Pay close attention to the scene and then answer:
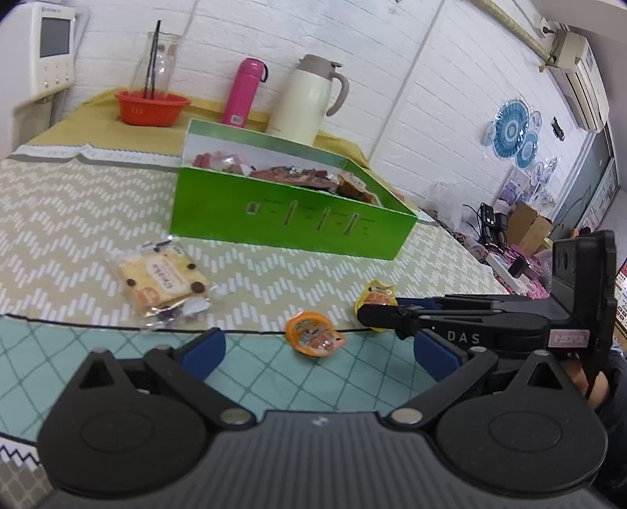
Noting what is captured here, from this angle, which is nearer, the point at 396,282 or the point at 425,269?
the point at 396,282

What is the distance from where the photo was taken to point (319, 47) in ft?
2.15

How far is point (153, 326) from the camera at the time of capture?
166 millimetres

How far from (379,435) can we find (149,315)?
0.17 meters

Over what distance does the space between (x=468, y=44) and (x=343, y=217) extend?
1016mm

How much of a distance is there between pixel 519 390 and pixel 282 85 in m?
0.83

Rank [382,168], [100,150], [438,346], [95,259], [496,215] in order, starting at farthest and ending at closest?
1. [496,215]
2. [382,168]
3. [100,150]
4. [95,259]
5. [438,346]

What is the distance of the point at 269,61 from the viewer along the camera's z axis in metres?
0.64

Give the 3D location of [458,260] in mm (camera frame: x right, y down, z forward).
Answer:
(251, 1, 503)

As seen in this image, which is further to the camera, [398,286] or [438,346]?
[398,286]

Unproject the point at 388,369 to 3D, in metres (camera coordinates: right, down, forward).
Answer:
(0.053, 0.088, 0.221)

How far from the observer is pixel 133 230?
9.00 inches

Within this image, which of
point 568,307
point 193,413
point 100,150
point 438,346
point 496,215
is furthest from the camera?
point 496,215

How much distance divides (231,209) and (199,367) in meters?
0.18

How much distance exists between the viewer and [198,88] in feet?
2.01

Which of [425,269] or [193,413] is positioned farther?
[425,269]

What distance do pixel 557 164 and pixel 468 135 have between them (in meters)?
1.04

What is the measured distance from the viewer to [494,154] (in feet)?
3.77

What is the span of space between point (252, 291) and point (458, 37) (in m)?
1.10

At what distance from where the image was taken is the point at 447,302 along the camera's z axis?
0.24 m

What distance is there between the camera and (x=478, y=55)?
793 mm

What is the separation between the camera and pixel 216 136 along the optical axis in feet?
1.28

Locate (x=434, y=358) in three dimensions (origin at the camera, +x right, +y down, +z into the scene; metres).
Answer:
(0.048, 0.043, 0.116)
